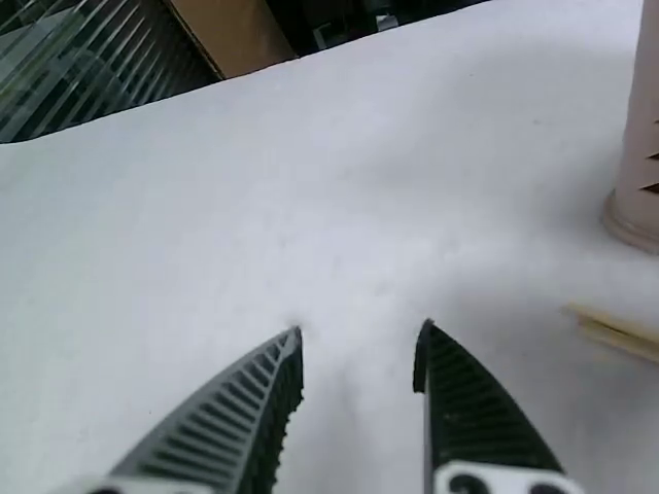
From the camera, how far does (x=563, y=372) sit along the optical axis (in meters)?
0.17

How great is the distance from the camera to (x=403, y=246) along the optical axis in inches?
9.22

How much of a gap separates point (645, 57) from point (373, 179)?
147 mm

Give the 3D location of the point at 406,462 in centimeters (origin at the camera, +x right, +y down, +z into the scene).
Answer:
(2.9, 8.0, 17.4)

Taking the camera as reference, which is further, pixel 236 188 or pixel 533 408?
pixel 236 188

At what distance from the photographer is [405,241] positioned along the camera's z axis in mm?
236

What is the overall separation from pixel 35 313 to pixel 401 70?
305 millimetres

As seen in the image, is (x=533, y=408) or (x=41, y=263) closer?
(x=533, y=408)

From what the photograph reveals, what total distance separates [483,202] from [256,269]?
12.7cm

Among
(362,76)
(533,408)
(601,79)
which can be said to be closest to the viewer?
(533,408)

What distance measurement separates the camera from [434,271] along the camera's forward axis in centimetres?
21.9

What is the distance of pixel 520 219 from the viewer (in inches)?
8.56

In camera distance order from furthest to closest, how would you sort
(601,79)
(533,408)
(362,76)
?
(362,76), (601,79), (533,408)

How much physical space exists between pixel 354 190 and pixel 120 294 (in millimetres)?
162

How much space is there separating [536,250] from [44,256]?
0.35 meters

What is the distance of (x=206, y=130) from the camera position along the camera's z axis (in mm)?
378

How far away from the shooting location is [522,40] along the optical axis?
29.4 cm

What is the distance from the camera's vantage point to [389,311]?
0.706 ft

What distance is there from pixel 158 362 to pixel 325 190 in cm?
13.5

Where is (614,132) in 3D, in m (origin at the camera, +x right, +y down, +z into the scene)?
(0.138, -0.056, 0.225)

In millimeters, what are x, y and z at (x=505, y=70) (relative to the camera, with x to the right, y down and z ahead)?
(108, -108, 284)

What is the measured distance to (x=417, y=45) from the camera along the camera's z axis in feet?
1.11

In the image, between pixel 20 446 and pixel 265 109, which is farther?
pixel 265 109
